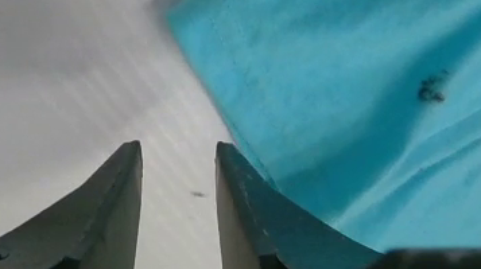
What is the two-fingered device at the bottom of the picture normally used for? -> Grasping and holding objects
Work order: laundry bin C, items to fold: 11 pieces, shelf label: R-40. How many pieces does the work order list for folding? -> The work order lists 11 pieces for folding.
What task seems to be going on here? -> A gripper seems to be about to handle a piece of cloth lying on a pale surface.
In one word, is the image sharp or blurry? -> Blurry
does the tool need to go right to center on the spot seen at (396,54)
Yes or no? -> Yes.
